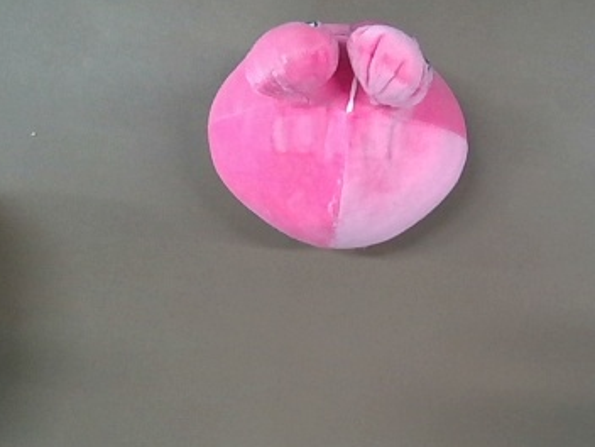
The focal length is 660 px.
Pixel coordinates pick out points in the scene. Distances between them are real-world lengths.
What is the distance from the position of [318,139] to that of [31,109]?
0.939ft

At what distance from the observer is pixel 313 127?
1.396 ft

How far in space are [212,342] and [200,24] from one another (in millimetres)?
270

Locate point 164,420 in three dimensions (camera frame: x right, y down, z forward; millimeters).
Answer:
(-119, 179, 601)

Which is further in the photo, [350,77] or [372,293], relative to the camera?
[372,293]

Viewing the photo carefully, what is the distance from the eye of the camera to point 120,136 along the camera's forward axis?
579 mm

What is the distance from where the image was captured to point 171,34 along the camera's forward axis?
565 millimetres

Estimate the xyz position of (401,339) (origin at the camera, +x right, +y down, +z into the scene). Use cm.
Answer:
(9.2, 10.3, 56.9)

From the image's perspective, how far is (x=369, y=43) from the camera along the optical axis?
1.250ft

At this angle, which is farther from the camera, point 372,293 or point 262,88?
point 372,293

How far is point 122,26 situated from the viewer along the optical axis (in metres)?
0.569

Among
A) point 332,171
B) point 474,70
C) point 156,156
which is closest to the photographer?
point 332,171

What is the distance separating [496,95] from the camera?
0.539m

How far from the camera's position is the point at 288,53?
368 mm

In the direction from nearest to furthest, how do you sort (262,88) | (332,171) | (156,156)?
(262,88)
(332,171)
(156,156)

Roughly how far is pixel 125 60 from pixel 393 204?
0.875ft

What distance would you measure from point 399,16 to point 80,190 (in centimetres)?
30.7

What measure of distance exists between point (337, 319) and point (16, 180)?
298 mm

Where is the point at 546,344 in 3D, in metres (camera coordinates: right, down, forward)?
(0.222, 0.107, 0.555)

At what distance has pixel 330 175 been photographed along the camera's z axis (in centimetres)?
42.8

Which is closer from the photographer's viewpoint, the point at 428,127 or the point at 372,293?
the point at 428,127

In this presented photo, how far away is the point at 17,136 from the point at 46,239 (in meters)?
0.089

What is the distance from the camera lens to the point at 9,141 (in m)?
0.590
